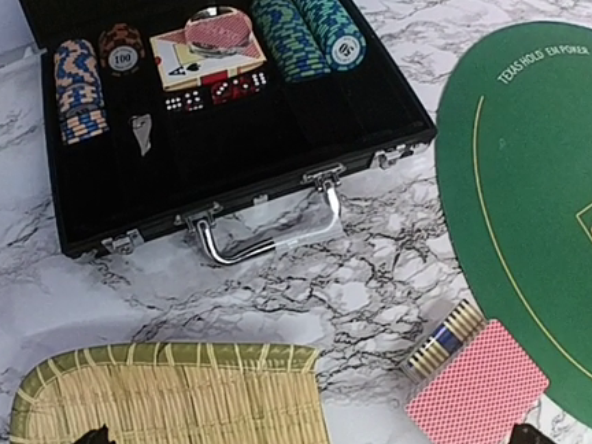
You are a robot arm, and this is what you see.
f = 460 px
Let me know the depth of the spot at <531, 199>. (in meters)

0.37 m

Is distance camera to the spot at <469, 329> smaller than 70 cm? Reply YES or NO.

YES

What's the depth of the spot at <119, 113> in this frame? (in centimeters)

37 cm

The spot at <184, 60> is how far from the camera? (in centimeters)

37 cm

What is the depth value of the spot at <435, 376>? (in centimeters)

27 cm

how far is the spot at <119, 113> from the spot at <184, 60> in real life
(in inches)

3 in

